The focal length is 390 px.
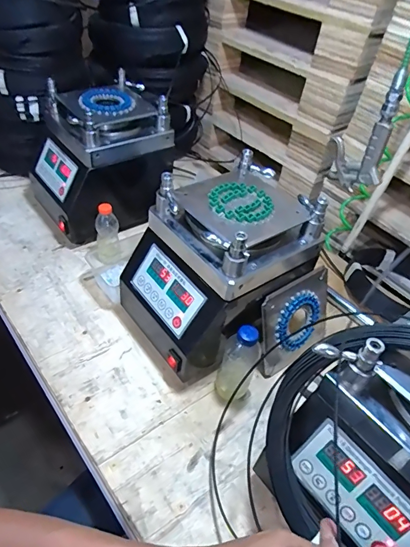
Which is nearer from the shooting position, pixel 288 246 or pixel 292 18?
pixel 288 246

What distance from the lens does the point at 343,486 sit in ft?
1.493

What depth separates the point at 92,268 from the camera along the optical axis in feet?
2.905

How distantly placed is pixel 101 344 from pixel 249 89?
0.982m

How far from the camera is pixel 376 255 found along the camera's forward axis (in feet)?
3.476

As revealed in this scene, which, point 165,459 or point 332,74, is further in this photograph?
point 332,74

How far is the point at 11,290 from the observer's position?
811 mm

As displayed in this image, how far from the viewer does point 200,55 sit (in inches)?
48.81

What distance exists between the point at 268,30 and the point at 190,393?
50.64 inches

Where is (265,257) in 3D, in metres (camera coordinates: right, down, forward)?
(0.093, -0.022, 0.613)

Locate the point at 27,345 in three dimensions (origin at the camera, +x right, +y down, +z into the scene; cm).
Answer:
(-33.7, 13.8, 71.6)

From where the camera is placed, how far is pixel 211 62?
1324 mm

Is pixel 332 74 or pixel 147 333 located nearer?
pixel 147 333

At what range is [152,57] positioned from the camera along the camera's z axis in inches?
45.63

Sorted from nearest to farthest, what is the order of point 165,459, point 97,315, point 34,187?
1. point 165,459
2. point 97,315
3. point 34,187

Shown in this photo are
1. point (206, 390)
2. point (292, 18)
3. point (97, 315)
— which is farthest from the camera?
point (292, 18)

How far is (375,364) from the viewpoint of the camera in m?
0.432

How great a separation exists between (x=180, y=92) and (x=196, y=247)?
78.6 centimetres

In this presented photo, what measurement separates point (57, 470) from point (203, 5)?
1.561 m

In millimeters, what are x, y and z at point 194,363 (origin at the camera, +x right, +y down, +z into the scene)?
(-19, 166, 701)

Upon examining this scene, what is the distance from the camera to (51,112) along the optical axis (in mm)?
921

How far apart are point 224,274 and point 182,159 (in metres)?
0.902

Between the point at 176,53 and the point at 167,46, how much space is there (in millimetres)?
38
